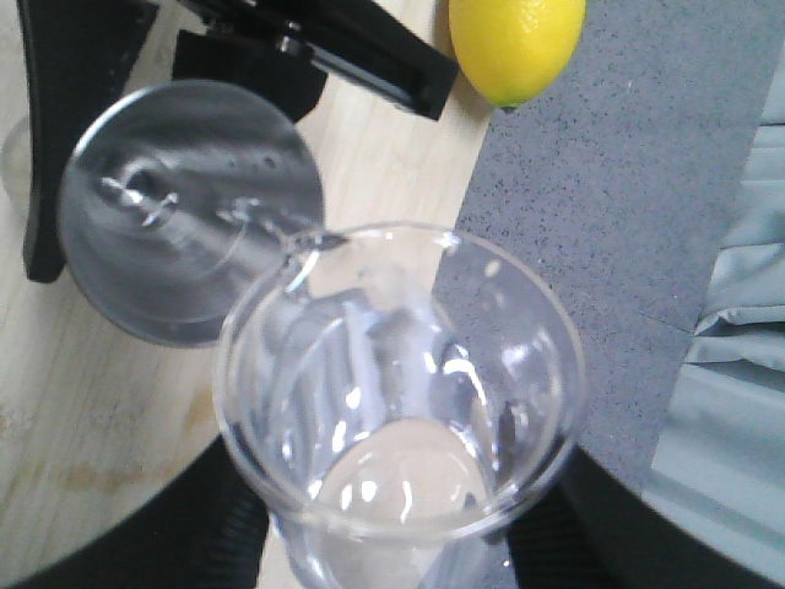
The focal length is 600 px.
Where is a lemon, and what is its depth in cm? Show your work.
Location: (513, 46)
Edges: (455, 53), (572, 53)
Size in pixels = 572 − 455 = 117 px
Real size ≈ 5.6 cm
Depth = focal length × real size / size in pixels = 600 × 5.6 / 117 = 28.7 cm
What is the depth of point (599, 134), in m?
0.432
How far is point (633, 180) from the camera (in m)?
0.464
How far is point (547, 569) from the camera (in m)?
0.089
